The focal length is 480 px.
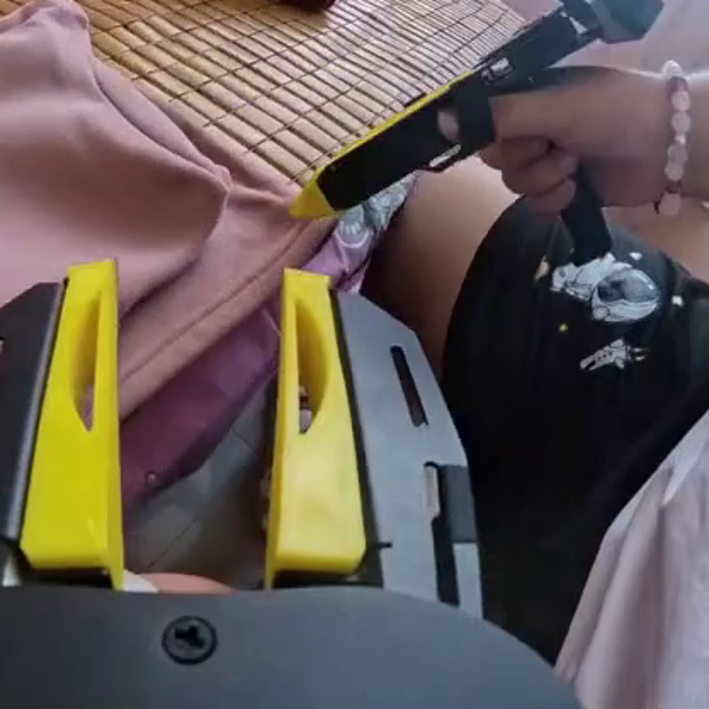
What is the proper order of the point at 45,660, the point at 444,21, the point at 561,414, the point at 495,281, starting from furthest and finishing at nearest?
the point at 444,21
the point at 495,281
the point at 561,414
the point at 45,660

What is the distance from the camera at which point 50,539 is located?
5.8 cm

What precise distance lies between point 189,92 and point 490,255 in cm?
35.2

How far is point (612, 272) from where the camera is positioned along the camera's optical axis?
35.6cm

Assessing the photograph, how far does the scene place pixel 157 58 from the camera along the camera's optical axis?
1.466ft

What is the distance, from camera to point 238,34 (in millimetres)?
534

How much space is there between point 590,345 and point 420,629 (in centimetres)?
31.1

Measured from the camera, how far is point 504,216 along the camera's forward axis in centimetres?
44.7

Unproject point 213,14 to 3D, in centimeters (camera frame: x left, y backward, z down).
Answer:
(17.3, -53.8, -47.4)

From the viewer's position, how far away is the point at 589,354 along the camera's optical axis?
32.3cm

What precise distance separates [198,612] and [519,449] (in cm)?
31.0

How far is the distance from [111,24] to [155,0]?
10.8 cm

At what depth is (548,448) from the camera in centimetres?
31.2

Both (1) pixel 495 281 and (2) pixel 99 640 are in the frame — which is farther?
(1) pixel 495 281

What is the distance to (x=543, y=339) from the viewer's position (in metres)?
0.354

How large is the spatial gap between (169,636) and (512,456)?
1.028ft

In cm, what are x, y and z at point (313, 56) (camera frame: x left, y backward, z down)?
(3.6, -57.0, -39.8)

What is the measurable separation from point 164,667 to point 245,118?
1.651 ft

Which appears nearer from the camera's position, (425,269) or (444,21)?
(425,269)

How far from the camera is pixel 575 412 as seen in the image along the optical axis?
308 millimetres

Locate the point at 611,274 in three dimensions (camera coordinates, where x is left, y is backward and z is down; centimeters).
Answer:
(-20.3, -35.6, -5.2)

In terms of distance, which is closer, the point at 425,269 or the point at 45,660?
the point at 45,660

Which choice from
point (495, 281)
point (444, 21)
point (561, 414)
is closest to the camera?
point (561, 414)
